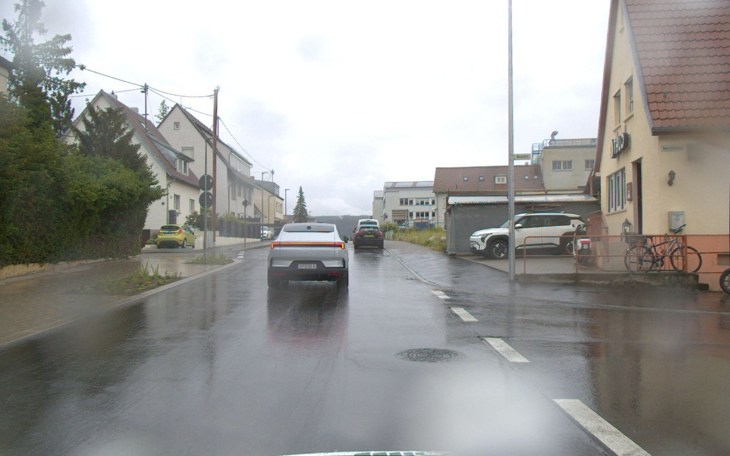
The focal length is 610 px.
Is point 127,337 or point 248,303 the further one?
point 127,337

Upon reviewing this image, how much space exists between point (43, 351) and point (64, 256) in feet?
10.1

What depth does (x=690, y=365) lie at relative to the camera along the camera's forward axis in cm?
1561

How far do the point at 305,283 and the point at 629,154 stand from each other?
11.5 m

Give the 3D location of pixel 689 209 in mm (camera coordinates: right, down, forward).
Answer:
(8180, -375, 15758)

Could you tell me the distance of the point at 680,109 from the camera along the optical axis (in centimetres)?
1599

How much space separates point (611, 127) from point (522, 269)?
372 inches

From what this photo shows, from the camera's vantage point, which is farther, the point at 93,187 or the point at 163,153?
the point at 163,153

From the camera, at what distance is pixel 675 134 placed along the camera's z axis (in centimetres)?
1586

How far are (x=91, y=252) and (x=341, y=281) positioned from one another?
10.8 meters

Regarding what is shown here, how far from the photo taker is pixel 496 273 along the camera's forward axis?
1626 centimetres

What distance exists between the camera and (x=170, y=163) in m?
44.8

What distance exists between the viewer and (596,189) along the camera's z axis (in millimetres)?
25044

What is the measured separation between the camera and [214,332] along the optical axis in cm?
855

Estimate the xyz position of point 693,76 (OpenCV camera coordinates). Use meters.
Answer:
(8.71, -3.81, 16.59)

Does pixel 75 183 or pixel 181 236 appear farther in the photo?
pixel 181 236

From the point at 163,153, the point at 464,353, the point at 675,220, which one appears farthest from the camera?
the point at 163,153

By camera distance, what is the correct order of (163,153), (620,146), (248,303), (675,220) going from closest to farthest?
(248,303), (675,220), (620,146), (163,153)

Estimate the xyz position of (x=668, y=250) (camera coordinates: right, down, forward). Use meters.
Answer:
(7.24, 0.60, 14.94)

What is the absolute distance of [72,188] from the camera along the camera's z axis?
1681 cm

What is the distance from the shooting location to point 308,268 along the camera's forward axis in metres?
14.0

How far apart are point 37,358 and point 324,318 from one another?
788 centimetres

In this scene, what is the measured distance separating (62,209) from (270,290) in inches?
291
